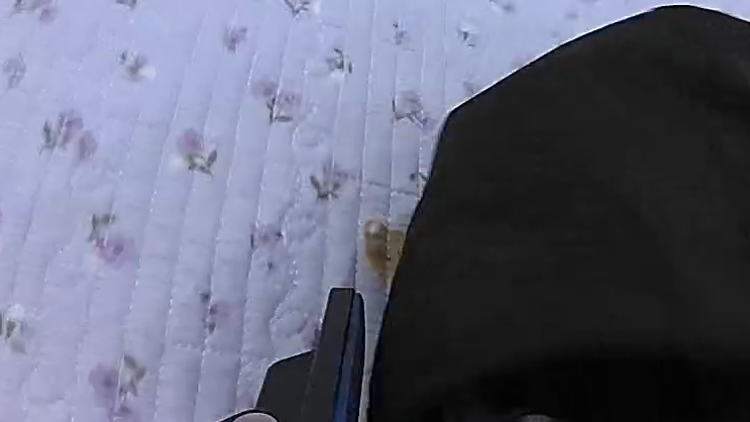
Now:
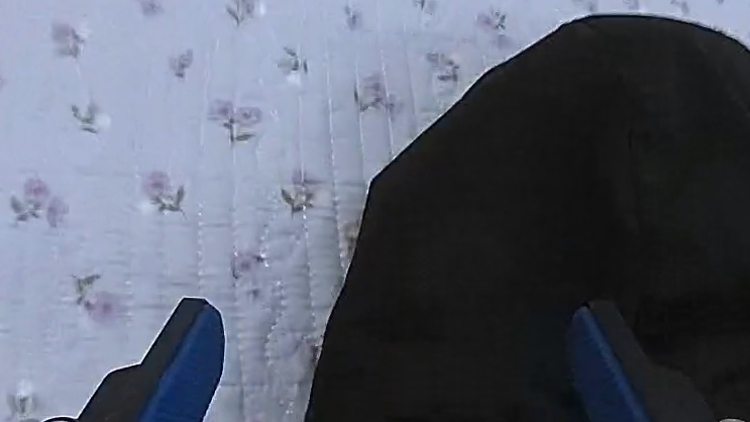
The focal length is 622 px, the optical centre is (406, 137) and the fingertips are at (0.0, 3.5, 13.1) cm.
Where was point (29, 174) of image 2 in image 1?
[66, 106]
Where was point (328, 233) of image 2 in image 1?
[348, 227]
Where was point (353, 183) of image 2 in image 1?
[379, 183]
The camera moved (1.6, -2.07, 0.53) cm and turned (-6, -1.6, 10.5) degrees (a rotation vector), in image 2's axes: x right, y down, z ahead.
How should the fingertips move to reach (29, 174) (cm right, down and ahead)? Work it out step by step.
Match in image 1: (66, 106)
Lens distortion: noticeable, but triangulation still works here
With the camera's turn undone = (66, 106) rotated by (6, 1.6, -10.5) degrees = (81, 102)
Parallax in y = 102 - 174 = -72 px
Pixels from centre = 102 - 137 = -35 px
Depth = (focal length * move down - pixels from centre * move ahead) / parallax = (622 * (-2.07) - (-35) * 0.53) / (-72) = (-1287.54 - (-18.55)) / (-72) = -1268.99 / (-72) = 17.6 cm
Right of the camera: about -12.3 cm
Down from the camera: about 1.2 cm
From the fingertips = (right, down, depth) - fingertips = (-12.3, 1.2, 17.6) - (0.0, 3.5, 13.1) = (-12.3, -2.3, 4.5) cm
Is that point where the fingertips would close? no
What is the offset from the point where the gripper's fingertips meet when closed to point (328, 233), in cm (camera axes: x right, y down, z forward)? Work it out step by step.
Match in image 1: (348, 227)
Lens distortion: small
With the camera's turn undone = (348, 227) rotated by (6, 1.6, -10.5) degrees = (377, 169)
Parallax in y = 169 - 233 = -64 px
Pixels from centre = 169 - 137 = 32 px
Depth = (focal length * move down - pixels from centre * move ahead) / parallax = (622 * (-2.07) - 32 * 0.53) / (-64) = (-1287.54 - 16.96) / (-64) = -1304.5 / (-64) = 20.4 cm
Right of the camera = (x - centre x) * depth / focal length = (328 - 406) * 20.4 / 622 = -2.6 cm
Down from the camera = (y - centre y) * depth / focal length = (233 - 137) * 20.4 / 622 = 3.1 cm
From the fingertips = (right, down, depth) - fingertips = (-2.6, 3.1, 20.4) - (0.0, 3.5, 13.1) = (-2.6, -0.4, 7.3) cm
Is that point where the fingertips would close? no
